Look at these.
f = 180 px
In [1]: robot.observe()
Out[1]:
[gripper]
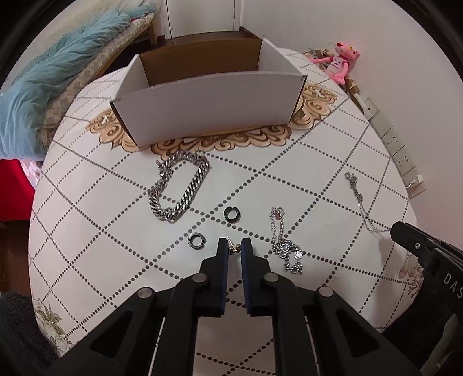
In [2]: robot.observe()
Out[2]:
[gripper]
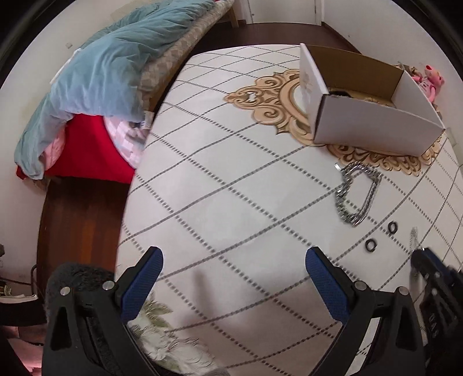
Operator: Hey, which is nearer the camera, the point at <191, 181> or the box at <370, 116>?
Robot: The box at <370, 116>.
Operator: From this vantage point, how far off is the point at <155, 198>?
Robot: 18.7 centimetres.
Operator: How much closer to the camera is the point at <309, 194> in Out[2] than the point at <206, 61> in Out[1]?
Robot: 3.4 centimetres.
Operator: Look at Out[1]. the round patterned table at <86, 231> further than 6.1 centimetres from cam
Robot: Yes.
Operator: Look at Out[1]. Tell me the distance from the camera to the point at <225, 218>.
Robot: 14.3 centimetres.
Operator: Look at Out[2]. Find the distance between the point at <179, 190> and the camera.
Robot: 18.4 centimetres.
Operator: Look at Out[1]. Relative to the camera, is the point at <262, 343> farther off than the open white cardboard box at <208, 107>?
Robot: No.
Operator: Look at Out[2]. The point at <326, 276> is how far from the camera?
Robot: 7.9 centimetres.
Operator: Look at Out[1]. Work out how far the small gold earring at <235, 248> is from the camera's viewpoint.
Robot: 13.4 centimetres.
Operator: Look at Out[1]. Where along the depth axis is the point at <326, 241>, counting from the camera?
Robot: 13.8 centimetres.
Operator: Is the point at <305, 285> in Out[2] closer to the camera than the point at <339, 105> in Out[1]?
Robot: Yes.
